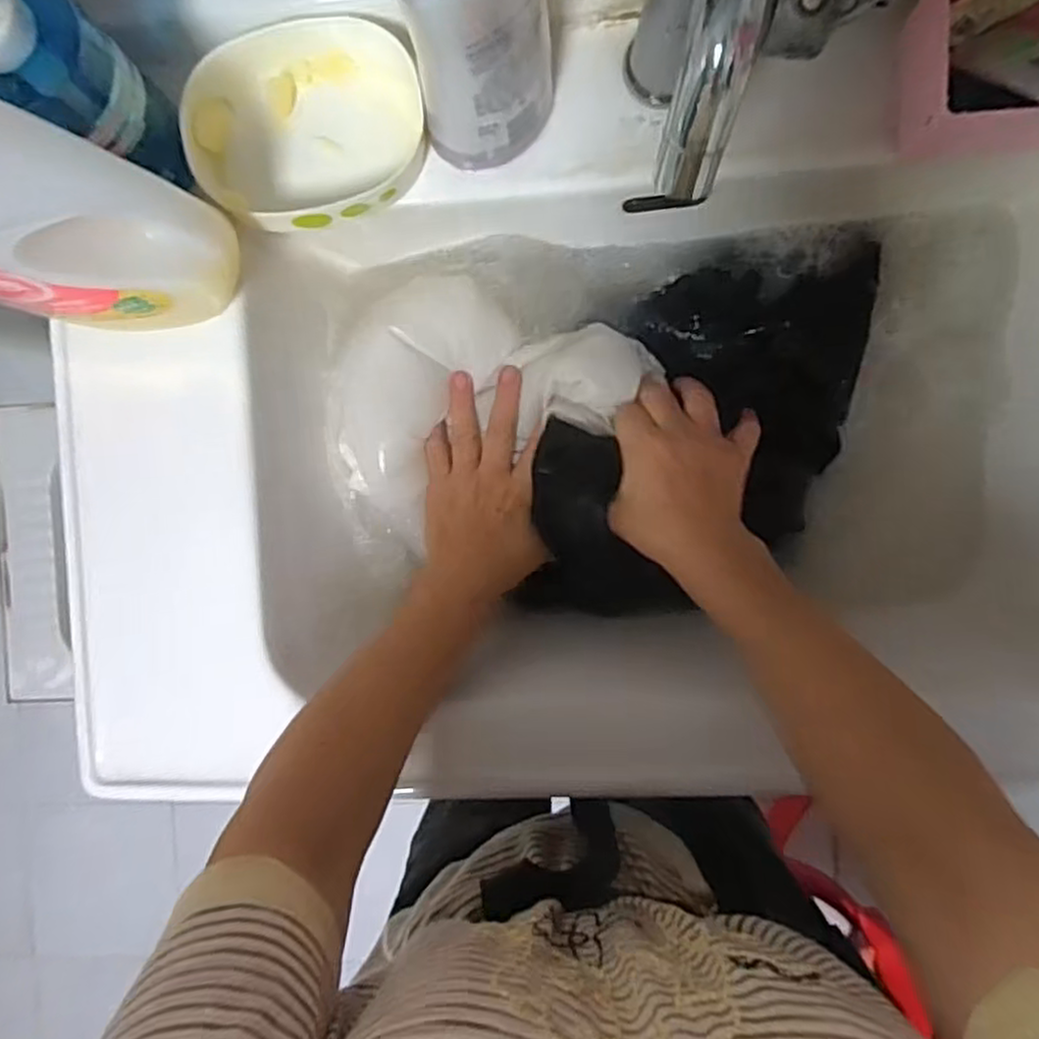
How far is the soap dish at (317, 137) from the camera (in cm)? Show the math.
Edge pixels: (179, 123), (425, 124)
Physical size ≈ 14.8 cm
Size in pixels = sqrt((425 - 179)^2 + (124 - 123)^2) = 246 px
Focal length ≈ 720 px
Distance from the camera = focal length * physical size / size in pixels = 720 * 14.8 / 246 = 43.3 cm
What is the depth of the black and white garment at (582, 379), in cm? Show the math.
Edge pixels: (325, 427), (859, 376)
Physical size ≈ 37.6 cm
Size in pixels = sqrt((859 - 325)^2 + (427 - 376)^2) = 536 px
Distance from the camera = focal length * physical size / size in pixels = 720 * 37.6 / 536 = 50.5 cm
